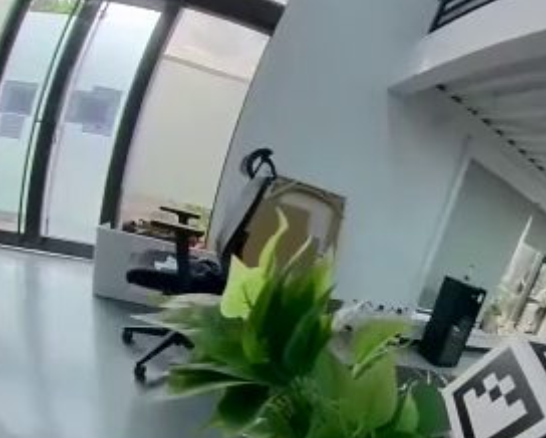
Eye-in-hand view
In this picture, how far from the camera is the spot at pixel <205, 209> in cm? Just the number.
317
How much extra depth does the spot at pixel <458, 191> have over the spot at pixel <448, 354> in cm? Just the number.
49
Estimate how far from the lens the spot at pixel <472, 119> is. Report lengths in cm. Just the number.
306
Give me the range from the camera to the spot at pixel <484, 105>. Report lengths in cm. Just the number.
274
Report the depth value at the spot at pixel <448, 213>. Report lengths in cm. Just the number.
325
